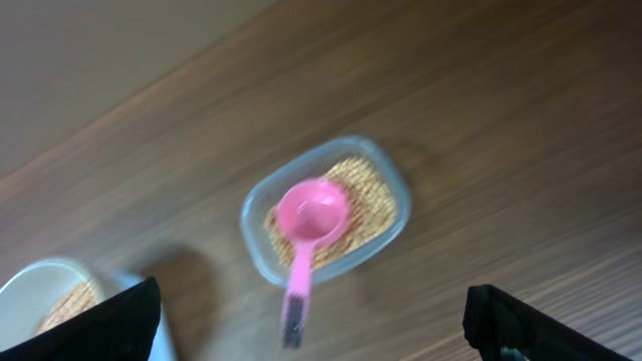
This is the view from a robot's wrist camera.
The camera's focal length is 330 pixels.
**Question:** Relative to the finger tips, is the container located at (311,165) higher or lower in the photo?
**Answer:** The container located at (311,165) is higher in the photo.

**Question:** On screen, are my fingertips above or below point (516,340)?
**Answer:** The fingertips appear above point (516,340) in the photo.

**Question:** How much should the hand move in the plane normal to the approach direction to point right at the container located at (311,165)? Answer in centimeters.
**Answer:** Aligning the claw with the container located at (311,165) in the tool frame takes 0.8cm left and 5.8cm down.

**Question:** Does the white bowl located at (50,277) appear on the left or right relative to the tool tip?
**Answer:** Going by the photo, left.

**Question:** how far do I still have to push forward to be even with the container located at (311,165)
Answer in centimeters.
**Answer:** Around 24.6cm forward.

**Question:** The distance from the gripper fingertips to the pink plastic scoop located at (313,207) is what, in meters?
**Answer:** Looks like 0.264m.

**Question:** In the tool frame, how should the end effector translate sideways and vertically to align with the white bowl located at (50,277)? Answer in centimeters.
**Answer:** It's 30.2cm left and 17.9cm down in the gripper's frame.

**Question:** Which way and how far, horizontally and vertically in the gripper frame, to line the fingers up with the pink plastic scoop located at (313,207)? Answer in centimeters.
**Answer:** Move 0.6cm left and 10.5cm down.

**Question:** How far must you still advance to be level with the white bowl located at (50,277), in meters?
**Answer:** 0.210m more.

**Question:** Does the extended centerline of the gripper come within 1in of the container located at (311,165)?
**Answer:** No.

